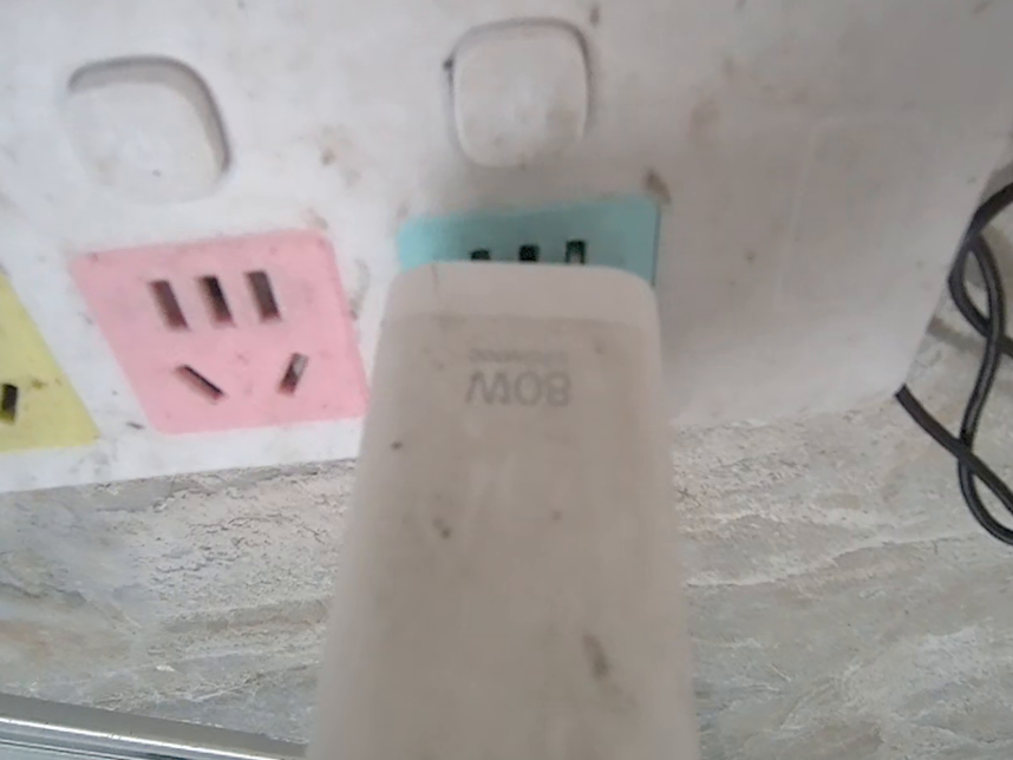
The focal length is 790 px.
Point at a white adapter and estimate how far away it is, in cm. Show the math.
Location: (504, 594)
Edge pixels: (335, 590), (685, 629)
Size in pixels = sqrt((685 - 335)^2 + (629 - 590)^2) = 352 px
Physical size ≈ 3.3 cm
Depth = focal length * physical size / size in pixels = 790 * 3.3 / 352 = 7.4 cm
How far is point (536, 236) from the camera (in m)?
0.104
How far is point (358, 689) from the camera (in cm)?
7.0
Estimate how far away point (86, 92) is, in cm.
8.7
